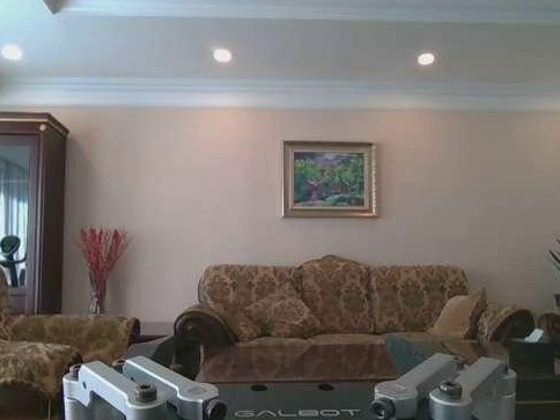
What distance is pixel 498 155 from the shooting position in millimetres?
4009

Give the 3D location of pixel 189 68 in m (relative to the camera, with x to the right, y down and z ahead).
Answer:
(-0.719, -1.109, 3.635)

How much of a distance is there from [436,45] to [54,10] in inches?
100.77

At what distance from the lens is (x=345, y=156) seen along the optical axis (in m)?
3.86

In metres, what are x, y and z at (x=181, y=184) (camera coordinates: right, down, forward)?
(-0.811, -0.205, 3.716)

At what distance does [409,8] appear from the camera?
3008 mm

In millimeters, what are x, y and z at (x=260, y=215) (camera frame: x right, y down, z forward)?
(-160, 52, 3742)

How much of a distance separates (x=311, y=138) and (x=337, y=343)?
1.75m

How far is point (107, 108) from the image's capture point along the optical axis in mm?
3747

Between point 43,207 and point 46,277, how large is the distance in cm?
50.6

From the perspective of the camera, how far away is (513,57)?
3588 mm

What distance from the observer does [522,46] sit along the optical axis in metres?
3.43

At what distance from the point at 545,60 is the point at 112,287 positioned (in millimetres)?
3795

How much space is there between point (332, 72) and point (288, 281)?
5.671 ft

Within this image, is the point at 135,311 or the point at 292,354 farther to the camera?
the point at 135,311

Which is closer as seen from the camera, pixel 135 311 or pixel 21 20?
pixel 21 20

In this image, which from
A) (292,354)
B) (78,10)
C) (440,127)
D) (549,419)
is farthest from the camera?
(440,127)

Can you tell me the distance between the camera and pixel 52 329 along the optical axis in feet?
6.93

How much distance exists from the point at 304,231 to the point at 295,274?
1.504 feet

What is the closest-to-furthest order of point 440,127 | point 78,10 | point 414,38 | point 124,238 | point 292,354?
point 292,354, point 78,10, point 414,38, point 124,238, point 440,127

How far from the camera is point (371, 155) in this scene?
12.720 feet

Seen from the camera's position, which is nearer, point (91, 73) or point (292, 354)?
point (292, 354)

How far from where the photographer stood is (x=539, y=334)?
1.87 metres
